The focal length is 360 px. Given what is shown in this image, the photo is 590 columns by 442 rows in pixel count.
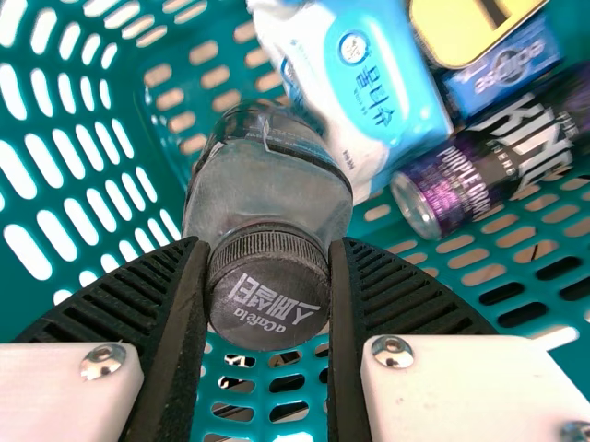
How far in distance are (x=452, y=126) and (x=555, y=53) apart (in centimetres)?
8.5

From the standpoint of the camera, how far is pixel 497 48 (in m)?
0.237

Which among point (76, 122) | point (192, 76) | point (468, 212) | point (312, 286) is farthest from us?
point (192, 76)

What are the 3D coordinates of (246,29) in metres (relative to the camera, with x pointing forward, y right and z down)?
(0.247, -0.034, -0.129)

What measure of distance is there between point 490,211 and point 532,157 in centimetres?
5.0

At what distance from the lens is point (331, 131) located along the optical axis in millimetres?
228

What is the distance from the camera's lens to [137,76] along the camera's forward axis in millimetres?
250

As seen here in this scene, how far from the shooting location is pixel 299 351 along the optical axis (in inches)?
8.77

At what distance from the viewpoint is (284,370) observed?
211 mm

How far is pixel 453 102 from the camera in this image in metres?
0.247

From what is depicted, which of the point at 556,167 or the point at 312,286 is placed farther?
the point at 556,167

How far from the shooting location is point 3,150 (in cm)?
15.3

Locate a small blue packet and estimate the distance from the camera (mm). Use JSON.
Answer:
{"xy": [507, 67], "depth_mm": 240}

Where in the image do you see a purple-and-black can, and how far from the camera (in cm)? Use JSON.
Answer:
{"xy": [452, 189], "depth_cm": 22.3}

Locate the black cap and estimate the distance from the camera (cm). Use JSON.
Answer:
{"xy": [268, 290], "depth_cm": 10.7}

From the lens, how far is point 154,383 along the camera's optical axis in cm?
6.9

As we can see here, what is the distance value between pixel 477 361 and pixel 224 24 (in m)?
0.252

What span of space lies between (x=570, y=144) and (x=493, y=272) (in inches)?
3.77

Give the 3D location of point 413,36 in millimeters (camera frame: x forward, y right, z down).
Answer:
(216, 72, -108)
